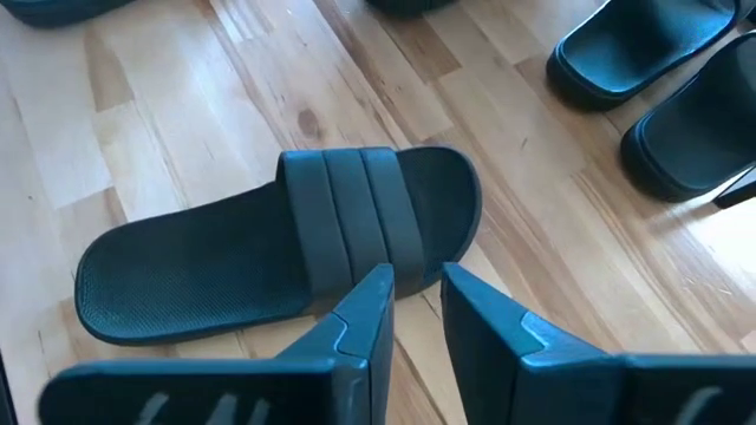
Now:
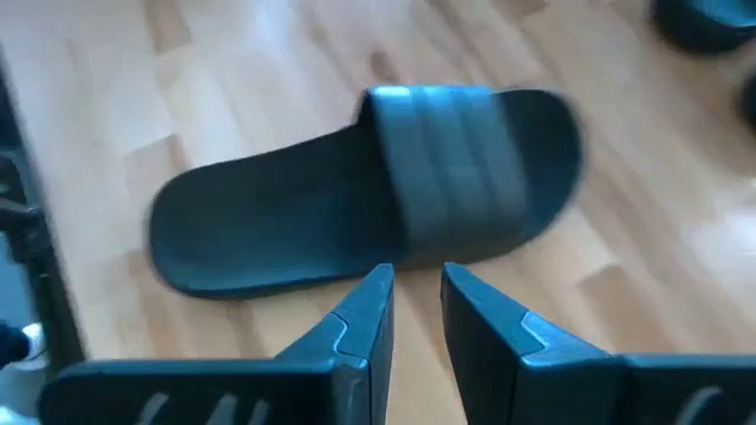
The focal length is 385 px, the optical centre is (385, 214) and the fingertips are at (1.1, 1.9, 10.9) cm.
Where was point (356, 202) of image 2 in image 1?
[275, 252]
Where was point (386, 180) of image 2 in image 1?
[295, 233]
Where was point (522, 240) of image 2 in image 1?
[421, 287]
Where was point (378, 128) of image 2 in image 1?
[288, 187]
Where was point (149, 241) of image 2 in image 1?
[80, 292]
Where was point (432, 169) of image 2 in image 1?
[337, 224]
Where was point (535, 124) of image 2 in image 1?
[439, 177]
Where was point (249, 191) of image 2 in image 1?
[178, 244]
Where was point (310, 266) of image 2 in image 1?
[233, 311]
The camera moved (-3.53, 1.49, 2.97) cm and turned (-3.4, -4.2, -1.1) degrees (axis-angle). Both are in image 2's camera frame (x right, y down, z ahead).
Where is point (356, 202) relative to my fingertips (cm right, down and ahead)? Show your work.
Match in image 1: (275, 252)
Lens distortion: small
With the camera's turn undone = (275, 252) rotated by (3.4, 4.2, 1.1) degrees = (305, 227)
Parallax in x = 305 - 356 = -51 px
Pixels from centre = 305 - 385 = -80 px
Depth = (focal length * move right - pixels from centre * move ahead) / parallax = (385 * (-3.53) - (-80) * 2.97) / (-51) = (-1359.05 - (-237.6)) / (-51) = -1121.45 / (-51) = 22.0 cm
Right of the camera = (x - centre x) * depth / focal length = (356 - 385) * 22.0 / 385 = -1.7 cm
Down from the camera = (y - centre y) * depth / focal length = (202 - 214) * 22.0 / 385 = -0.7 cm
Offset = (right, down, depth) - fingertips = (-1.7, -0.7, 22.0) - (1.1, 1.9, 10.9) = (-2.8, -2.6, 11.1) cm
If I closed now, would that point be between the fingertips? no
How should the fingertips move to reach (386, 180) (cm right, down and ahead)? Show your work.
Match in image 1: (295, 233)
Lens distortion: small
With the camera's turn undone = (295, 233) rotated by (3.4, 4.2, 1.1) degrees = (324, 209)
Parallax in x = 324 - 386 = -62 px
Pixels from centre = 324 - 385 = -61 px
Depth = (focal length * move right - pixels from centre * move ahead) / parallax = (385 * (-3.53) - (-61) * 2.97) / (-62) = (-1359.05 - (-181.17)) / (-62) = -1177.88 / (-62) = 19.0 cm
Right of the camera = (x - centre x) * depth / focal length = (386 - 385) * 19.0 / 385 = 0.0 cm
Down from the camera = (y - centre y) * depth / focal length = (180 - 214) * 19.0 / 385 = -1.7 cm
Offset = (right, down, depth) - fingertips = (0.0, -1.7, 19.0) - (1.1, 1.9, 10.9) = (-1.1, -3.6, 8.1) cm
If I closed now, would that point be between the fingertips? no
